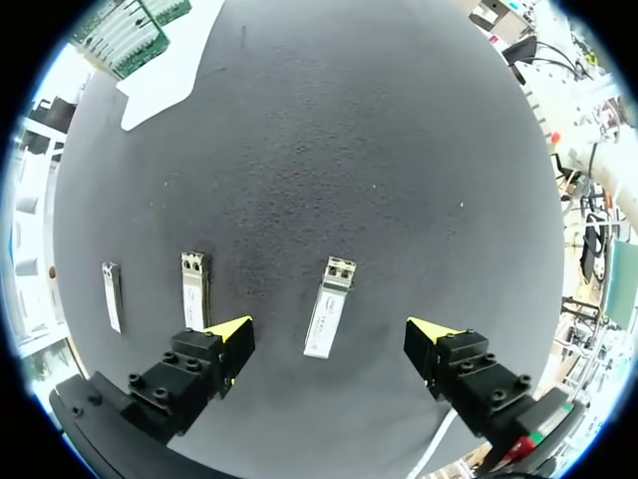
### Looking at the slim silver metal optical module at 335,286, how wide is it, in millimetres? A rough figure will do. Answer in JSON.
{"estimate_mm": 14}

